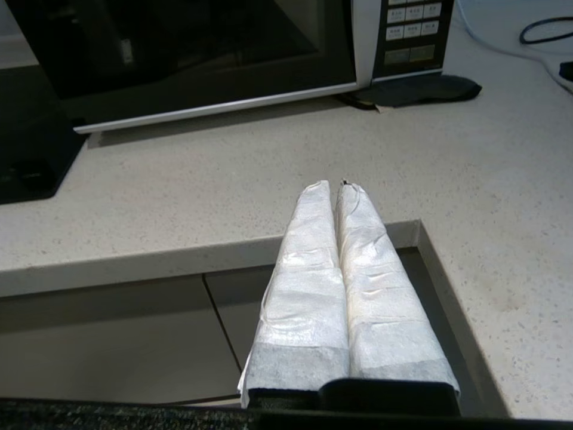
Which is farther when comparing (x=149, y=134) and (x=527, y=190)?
(x=149, y=134)

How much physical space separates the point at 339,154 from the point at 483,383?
0.908 feet

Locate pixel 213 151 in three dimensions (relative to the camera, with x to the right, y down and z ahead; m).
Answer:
(-0.093, -0.079, 0.487)

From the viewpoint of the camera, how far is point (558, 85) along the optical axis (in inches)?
19.55

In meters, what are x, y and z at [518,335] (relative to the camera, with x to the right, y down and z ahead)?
(0.163, 0.085, 0.263)

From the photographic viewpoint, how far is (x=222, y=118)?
1.769 ft

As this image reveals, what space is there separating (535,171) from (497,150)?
0.05m

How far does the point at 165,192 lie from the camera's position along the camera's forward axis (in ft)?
1.44

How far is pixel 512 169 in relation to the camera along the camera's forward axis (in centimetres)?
38.8

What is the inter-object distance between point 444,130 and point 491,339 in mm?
274

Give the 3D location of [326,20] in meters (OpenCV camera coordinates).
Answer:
(0.047, -0.227, 0.445)

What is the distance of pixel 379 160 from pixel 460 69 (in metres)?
0.27

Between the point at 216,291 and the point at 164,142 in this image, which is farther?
the point at 164,142

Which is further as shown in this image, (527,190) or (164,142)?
(164,142)

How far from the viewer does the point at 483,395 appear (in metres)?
0.26

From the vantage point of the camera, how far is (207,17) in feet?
1.39

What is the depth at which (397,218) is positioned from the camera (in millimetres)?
357

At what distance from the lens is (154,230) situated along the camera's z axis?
39.3cm

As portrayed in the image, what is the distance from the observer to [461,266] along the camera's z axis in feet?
1.01

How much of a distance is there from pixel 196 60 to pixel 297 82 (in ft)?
0.41

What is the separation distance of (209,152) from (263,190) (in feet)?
0.37
